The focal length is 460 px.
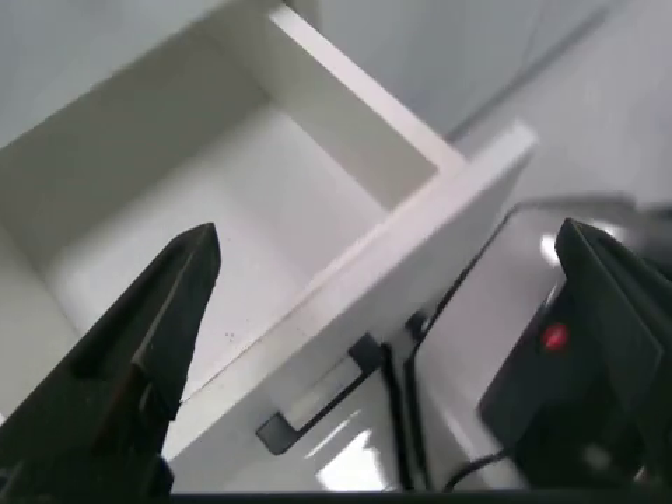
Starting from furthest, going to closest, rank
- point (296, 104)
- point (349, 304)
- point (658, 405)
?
1. point (296, 104)
2. point (349, 304)
3. point (658, 405)

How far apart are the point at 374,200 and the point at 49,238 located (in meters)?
0.31

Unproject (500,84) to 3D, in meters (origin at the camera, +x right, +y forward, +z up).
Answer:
(0.227, 0.627, 0.232)

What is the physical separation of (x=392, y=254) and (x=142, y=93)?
0.39 m

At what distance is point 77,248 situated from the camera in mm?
442

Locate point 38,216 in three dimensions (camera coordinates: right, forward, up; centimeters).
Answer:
(-28.8, 45.5, 3.4)

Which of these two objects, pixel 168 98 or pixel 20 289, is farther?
pixel 168 98

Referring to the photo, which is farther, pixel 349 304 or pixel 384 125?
pixel 384 125

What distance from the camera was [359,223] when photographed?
0.44 meters

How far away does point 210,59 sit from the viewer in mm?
513

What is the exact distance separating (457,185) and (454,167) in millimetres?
43

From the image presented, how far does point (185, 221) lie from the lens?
17.69 inches

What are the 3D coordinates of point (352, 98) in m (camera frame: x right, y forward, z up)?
(0.012, 0.336, 0.112)

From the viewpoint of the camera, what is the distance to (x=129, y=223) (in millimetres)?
451

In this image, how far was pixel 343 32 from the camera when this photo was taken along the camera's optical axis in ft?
1.30

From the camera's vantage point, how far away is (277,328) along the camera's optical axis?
0.23 meters

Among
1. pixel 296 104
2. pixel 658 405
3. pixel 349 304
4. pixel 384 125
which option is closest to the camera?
pixel 658 405

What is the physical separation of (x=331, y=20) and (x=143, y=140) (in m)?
0.24

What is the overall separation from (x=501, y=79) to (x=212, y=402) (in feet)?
1.90

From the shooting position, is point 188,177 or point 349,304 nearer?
point 349,304

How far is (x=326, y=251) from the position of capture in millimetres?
432

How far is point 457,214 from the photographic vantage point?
0.849 ft

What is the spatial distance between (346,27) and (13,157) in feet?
1.19
